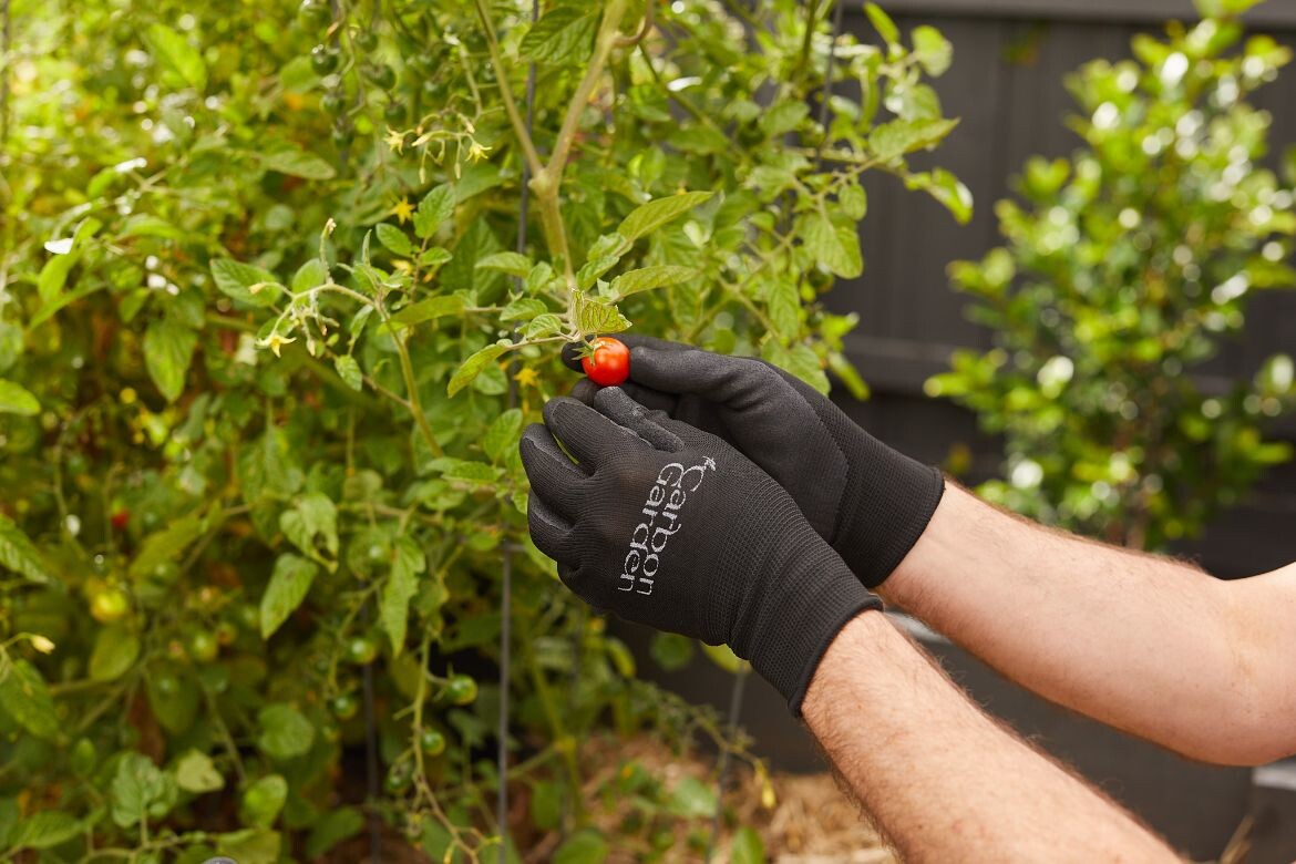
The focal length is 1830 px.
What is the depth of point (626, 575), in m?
0.981
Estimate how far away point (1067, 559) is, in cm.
113.4
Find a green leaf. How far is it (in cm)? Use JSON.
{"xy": [401, 590], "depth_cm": 106.3}
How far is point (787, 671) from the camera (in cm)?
97.1
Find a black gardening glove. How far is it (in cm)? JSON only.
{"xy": [791, 448], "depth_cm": 103.7}
